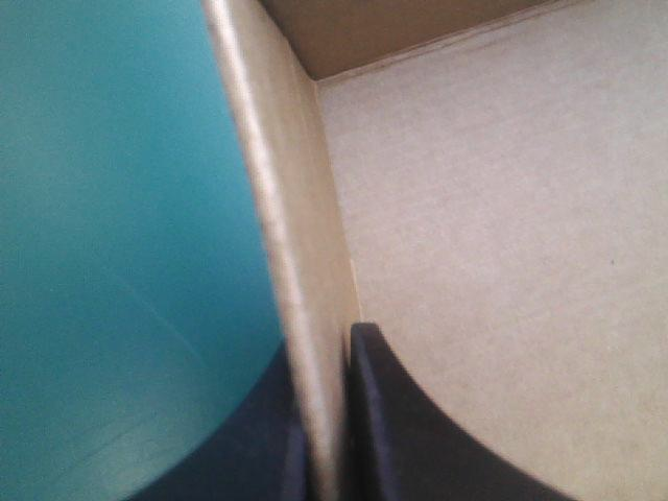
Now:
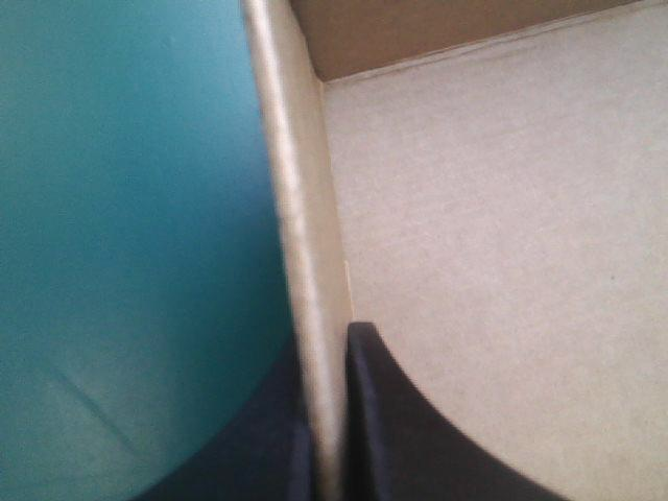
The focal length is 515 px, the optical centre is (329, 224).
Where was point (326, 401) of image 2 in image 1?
moved
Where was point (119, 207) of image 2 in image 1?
[195, 214]
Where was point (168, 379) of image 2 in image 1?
[223, 315]
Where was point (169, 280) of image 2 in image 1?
[223, 255]
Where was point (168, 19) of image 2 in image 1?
[223, 110]
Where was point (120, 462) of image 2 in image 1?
[194, 368]
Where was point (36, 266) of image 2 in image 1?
[148, 250]
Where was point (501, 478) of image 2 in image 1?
on the gripper
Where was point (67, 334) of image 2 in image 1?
[164, 290]
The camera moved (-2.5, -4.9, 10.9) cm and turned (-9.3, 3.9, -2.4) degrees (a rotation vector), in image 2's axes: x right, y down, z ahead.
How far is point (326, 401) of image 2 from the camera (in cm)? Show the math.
Match in image 1: it moved, so can't triangulate
Depth by eye ≈ 8.2 cm
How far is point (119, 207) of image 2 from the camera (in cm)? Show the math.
Match in image 1: (195, 214)
Lens distortion: small
With the camera's turn undone = (195, 214) rotated by (9.3, -3.9, 2.4) degrees = (156, 122)
Parallax in y = 122 − 207 = -85 px
Pixels from centre = 122 − 224 = -102 px
Depth = (focal length × move down − pixels from centre × move ahead) ÷ parallax = (515 × (-4.9) − (-102) × 10.9) ÷ (-85) = (-2523.5 − (-1111.8)) ÷ (-85) = -1411.7 ÷ (-85) = 16.6 cm
